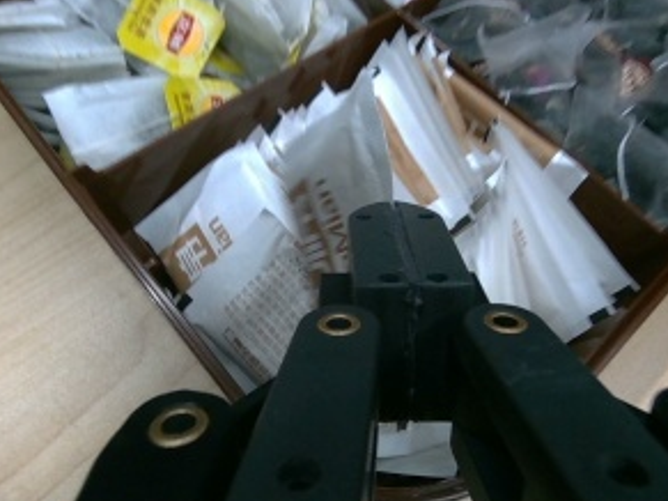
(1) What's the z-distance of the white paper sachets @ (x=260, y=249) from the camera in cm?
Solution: Roughly 14.7 cm.
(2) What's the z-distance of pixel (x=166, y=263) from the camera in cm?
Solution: Roughly 16.5 cm.
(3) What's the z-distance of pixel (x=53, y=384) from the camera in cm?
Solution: Roughly 16.6 cm.
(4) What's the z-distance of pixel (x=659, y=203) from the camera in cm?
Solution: Roughly 15.0 cm.
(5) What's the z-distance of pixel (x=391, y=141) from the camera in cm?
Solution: Roughly 16.3 cm.
